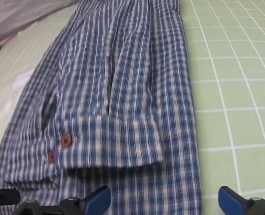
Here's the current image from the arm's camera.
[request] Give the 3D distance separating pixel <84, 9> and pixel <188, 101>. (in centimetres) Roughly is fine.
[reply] 38 centimetres
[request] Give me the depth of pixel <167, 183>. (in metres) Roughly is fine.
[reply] 0.16 metres
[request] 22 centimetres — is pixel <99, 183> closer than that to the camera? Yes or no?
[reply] Yes
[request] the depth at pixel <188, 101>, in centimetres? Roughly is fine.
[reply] 20 centimetres
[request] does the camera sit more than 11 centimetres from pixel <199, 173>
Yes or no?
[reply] Yes
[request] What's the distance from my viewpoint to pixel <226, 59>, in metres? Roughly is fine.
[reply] 0.24 metres
